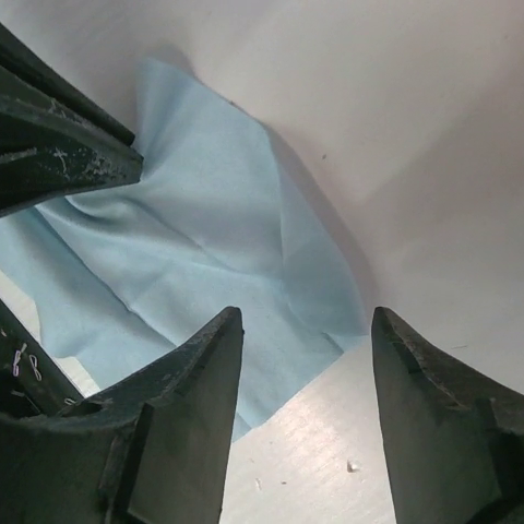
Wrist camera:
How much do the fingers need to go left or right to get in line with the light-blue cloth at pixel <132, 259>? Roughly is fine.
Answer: I'd say 7cm left.
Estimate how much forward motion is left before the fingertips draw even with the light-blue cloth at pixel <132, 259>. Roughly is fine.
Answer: Roughly 3cm.
